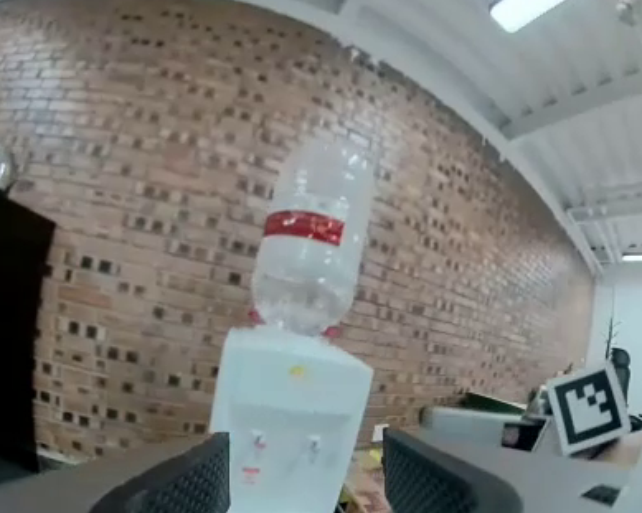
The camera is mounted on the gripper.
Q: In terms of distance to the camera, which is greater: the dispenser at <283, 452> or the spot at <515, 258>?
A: The spot at <515, 258>.
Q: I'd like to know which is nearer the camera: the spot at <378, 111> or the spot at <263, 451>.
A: The spot at <263, 451>.
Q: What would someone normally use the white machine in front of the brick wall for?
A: Dispensing drinking water
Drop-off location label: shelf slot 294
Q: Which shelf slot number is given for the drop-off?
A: The drop-off is shelf slot 294.
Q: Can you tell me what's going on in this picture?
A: A gripper's two dark textured fingers point toward a white water cooler with a large clear bottle on top, standing by a patterned brick wall in a room with a white beamed ceiling.
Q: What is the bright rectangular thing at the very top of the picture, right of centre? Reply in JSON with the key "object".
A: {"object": "ceiling light"}
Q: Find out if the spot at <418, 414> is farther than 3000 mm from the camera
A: No.
